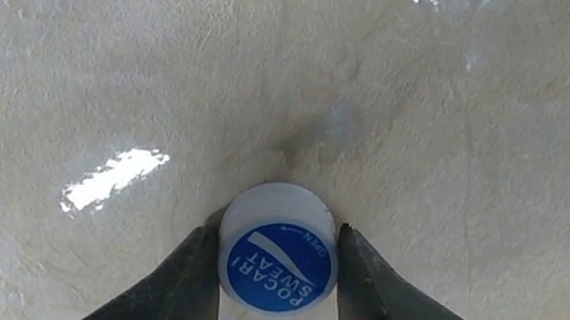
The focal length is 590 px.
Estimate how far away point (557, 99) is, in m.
0.141
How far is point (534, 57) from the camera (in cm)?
13.7
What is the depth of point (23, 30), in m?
0.132
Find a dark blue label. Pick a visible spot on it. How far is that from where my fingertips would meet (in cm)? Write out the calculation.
Where the fingertips would meet: pixel (278, 241), depth ≈ 14.9 cm
Dark blue label: pixel (280, 265), depth ≈ 13.6 cm
Ahead = object depth - fingertip depth = 13.6 - 14.9 = -1.3 cm
Right of the fingertips ≈ 0.1 cm
Down from the fingertips ≈ 0.4 cm
Total distance = √(ahead² + right² + down²) = √((-1.3)² + 0.1² + 0.4²) = 1.4 cm
